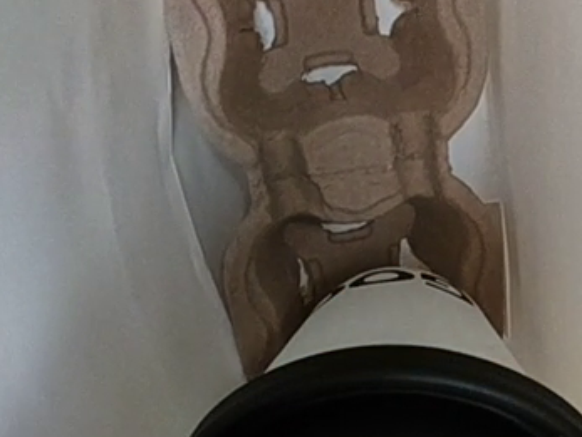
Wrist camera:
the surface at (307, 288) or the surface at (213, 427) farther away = the surface at (307, 288)
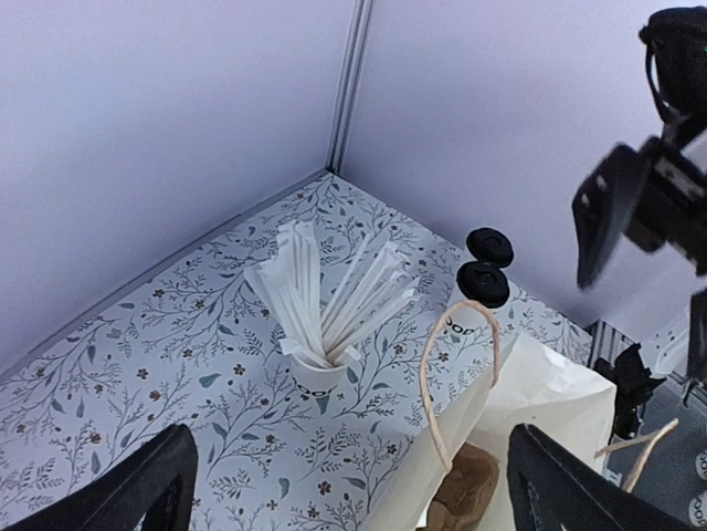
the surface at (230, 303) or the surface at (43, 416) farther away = the surface at (230, 303)
